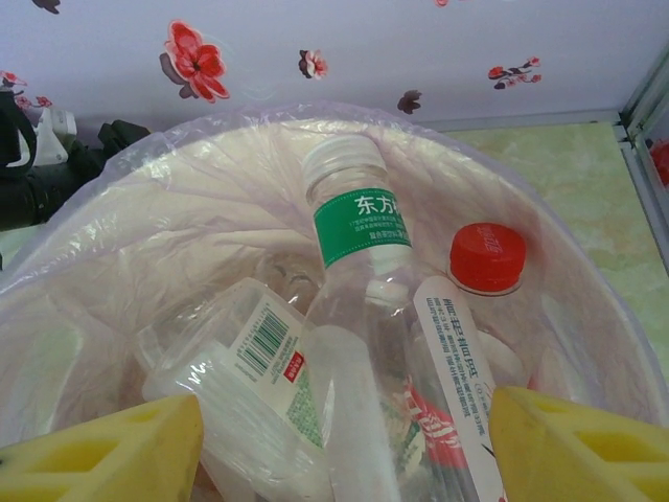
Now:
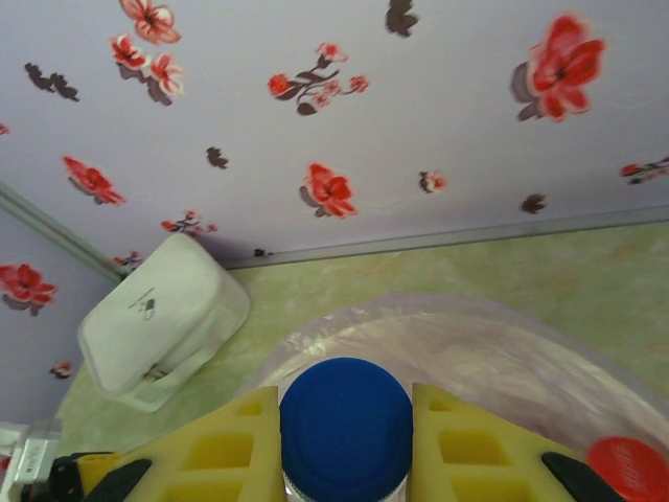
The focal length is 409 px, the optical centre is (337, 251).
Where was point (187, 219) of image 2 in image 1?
[6, 84]
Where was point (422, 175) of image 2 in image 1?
[302, 54]
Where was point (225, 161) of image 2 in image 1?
[55, 3]
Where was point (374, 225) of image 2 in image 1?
hidden
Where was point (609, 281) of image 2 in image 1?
hidden
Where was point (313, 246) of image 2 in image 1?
hidden
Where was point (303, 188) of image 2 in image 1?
[165, 56]
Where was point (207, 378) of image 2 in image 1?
hidden
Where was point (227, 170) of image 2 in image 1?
[58, 16]
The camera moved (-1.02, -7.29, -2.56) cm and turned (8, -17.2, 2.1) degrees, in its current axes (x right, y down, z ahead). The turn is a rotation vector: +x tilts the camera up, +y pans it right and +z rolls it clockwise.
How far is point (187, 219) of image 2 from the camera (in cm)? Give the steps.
Same point in image 1: (6, 84)
Lens distortion: small
Corrected for the turn = (6, 84) rotated by (-8, 17.2, -2.1) degrees = (178, 176)
Parallax in y = 176 − 219 = -43 px
Pixels from centre = 176 − 251 = -75 px
Depth = (focal length × move down − pixels from centre × move ahead) / parallax = (409 × (-7.29) − (-75) × (-2.56)) / (-43) = (-2981.61 − 192) / (-43) = -3173.61 / (-43) = 73.8 cm
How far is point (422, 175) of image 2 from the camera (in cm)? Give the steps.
Same point in image 1: (302, 54)
Lens distortion: small
Corrected for the turn = (302, 54) rotated by (-8, 17.2, -2.1) degrees = (419, 117)
Parallax in y = 117 − 175 = -58 px
Pixels from centre = 117 − 251 = -134 px
Depth = (focal length × move down − pixels from centre × move ahead) / parallax = (409 × (-7.29) − (-134) × (-2.56)) / (-58) = (-2981.61 − 343.04) / (-58) = -3324.65 / (-58) = 57.3 cm
